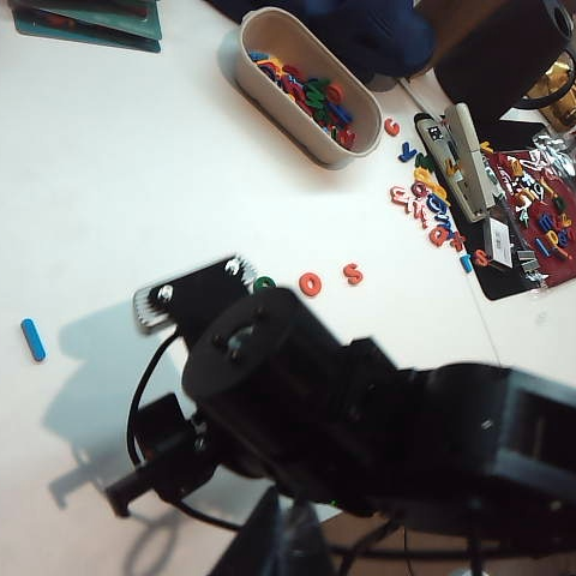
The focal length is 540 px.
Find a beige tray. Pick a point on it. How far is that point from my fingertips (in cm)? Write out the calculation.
Where the fingertips would meet: pixel (284, 507), depth: about 9.5 cm
Beige tray: pixel (270, 30), depth: about 61.6 cm
Ahead = object depth - fingertip depth = 61.6 - 9.5 = 52.1 cm
Right of the fingertips: about -6.6 cm
Down from the fingertips: about -33.0 cm
Total distance = sqrt(ahead^2 + right^2 + down^2) = sqrt(52.1^2 + (-6.6)^2 + (-33.0)^2) = 62.0 cm
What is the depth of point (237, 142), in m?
0.572
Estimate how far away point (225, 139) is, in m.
0.563
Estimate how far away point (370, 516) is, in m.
0.233
